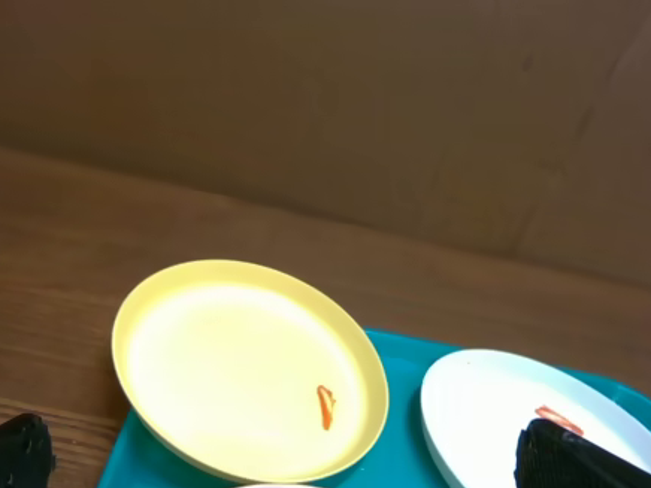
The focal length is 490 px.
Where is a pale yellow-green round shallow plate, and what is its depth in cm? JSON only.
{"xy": [233, 338], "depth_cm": 35.2}
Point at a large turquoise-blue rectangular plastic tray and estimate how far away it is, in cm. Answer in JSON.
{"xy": [151, 484], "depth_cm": 25.8}
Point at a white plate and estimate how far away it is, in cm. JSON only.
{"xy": [486, 387], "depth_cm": 36.1}
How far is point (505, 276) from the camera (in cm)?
59.4
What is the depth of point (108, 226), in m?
0.48
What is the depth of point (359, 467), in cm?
29.8
